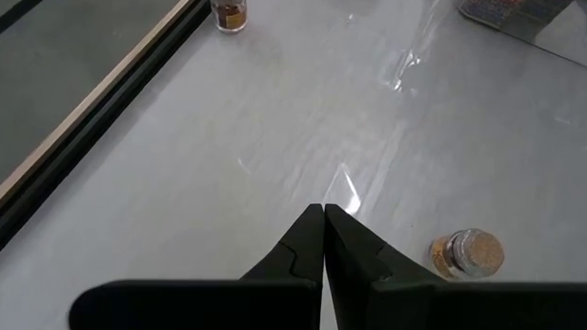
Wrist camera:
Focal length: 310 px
How much distance separates the camera from the surface at column 275, row 224? Tell me briefly.
It's about 30.1 centimetres away.
Where along the depth axis is the surface at column 333, row 78, counting from the camera? Tell me briefly.
Approximately 37.2 centimetres.
From where this photo was taken, how far away is the surface at column 460, row 153? Tell me briefly.
It's about 34.9 centimetres away.
